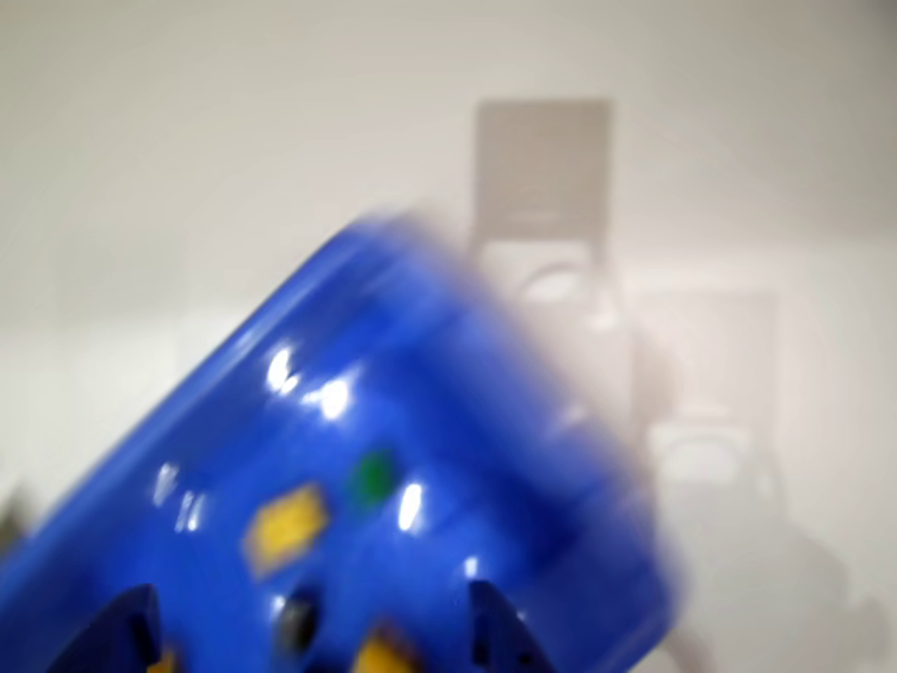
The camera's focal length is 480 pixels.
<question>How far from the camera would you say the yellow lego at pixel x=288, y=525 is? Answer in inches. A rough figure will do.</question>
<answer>About 8 in</answer>
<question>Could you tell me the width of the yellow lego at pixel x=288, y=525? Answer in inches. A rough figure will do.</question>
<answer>About 1 in</answer>
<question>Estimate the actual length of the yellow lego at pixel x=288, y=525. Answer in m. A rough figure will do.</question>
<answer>About 0.04 m</answer>
